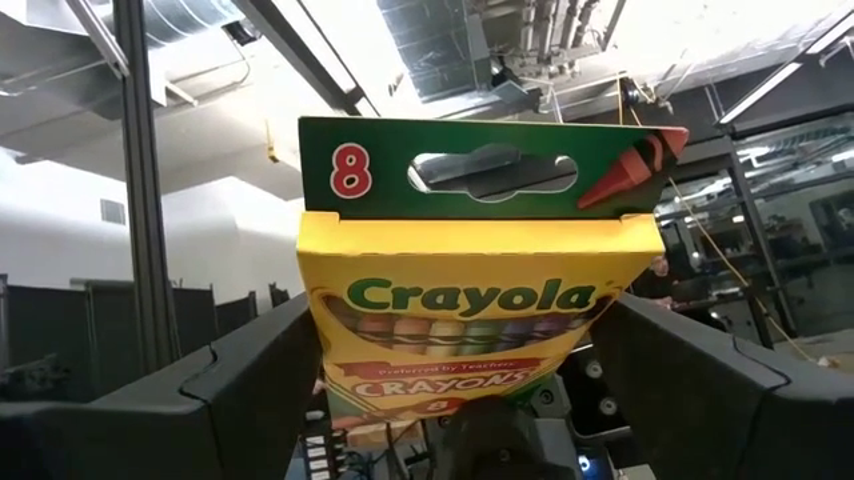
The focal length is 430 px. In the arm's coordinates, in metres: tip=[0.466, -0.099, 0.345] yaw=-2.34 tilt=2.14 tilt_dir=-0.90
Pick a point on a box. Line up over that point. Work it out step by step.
Box: pixel (466, 307)
Going straight down, the gripper lands at: (472, 341)
Gap right in the picture: about -0.002 m
Gap up in the picture: about -0.017 m (as if seen from straight overhead; perspective puts the point's pixel above the landing spot)
Picture right, in the arm's axes = (cos(yaw), sin(yaw)) = (cos(-2.34), sin(-2.34)) = (-0.696, -0.718)
Picture up, in the arm's axes = (-sin(yaw), cos(yaw)) = (0.718, -0.696)
Move = gap right * picture right + gap up * picture up = -0.002 * (-0.696, -0.718) + (-0.017) * (0.718, -0.696) = (-0.011, 0.013) m
Target = tip + move = (0.466, -0.099) + (-0.011, 0.013) = (0.455, -0.086) m
Length of the move = sqrt((-0.011)^2 + 0.013^2) = 0.017 m
Lined up before moving (within 0.02 m)? 0.017 < 0.02, so yes
